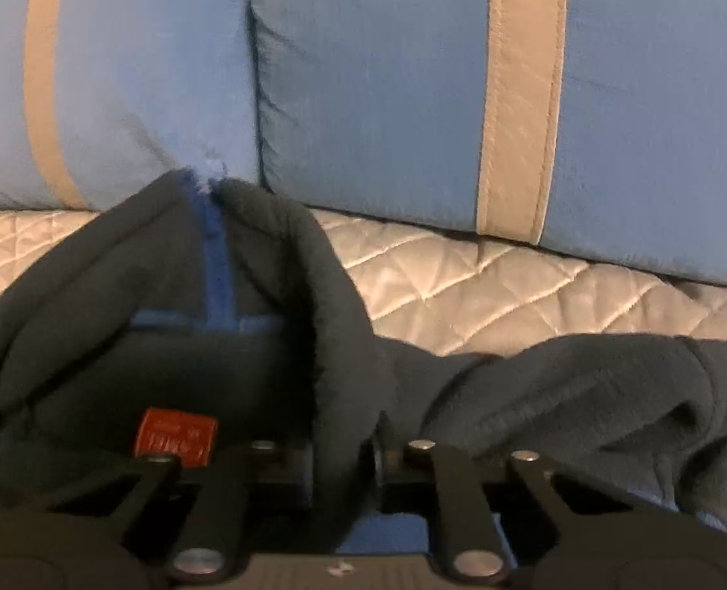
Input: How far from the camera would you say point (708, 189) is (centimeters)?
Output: That's 23.0 centimeters.
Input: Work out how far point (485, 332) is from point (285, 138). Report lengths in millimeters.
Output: Somewhere around 182 millimeters.
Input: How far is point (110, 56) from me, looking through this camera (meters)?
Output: Looks like 0.287 meters.
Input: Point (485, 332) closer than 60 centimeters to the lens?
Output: Yep.
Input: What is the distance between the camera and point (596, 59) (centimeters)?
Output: The camera is 21.9 centimeters from point (596, 59).
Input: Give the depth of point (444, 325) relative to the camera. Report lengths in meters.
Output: Close to 0.269 meters.
